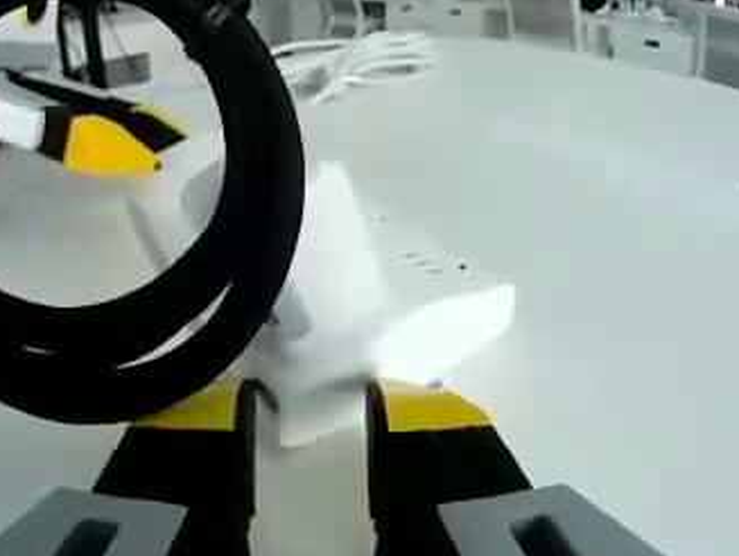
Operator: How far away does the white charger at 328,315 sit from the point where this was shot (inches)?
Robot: Somewhere near 4.8 inches.
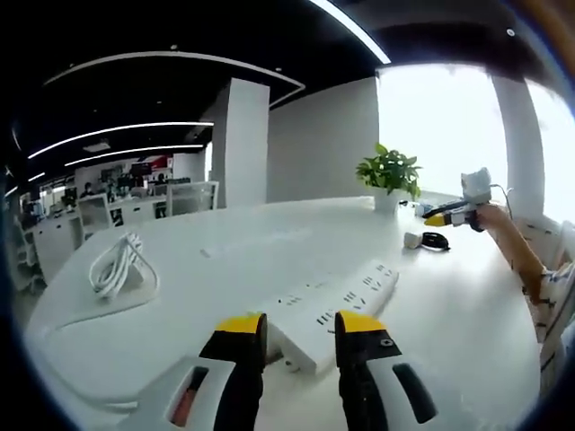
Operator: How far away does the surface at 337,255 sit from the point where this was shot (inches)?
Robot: Somewhere near 15.0 inches.
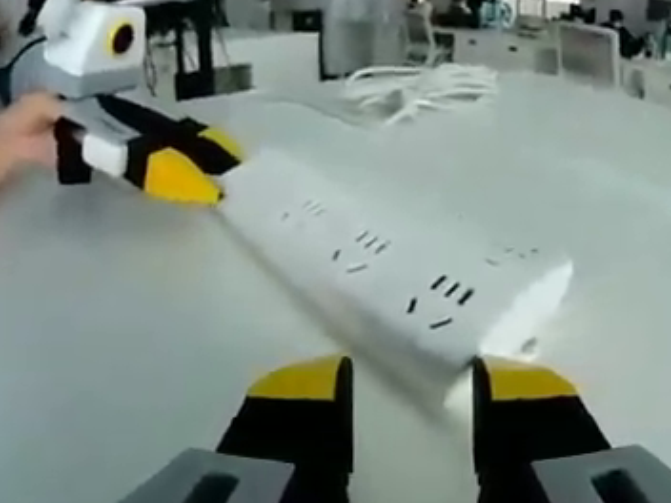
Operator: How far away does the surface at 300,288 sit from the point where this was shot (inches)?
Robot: Somewhere near 7.7 inches.
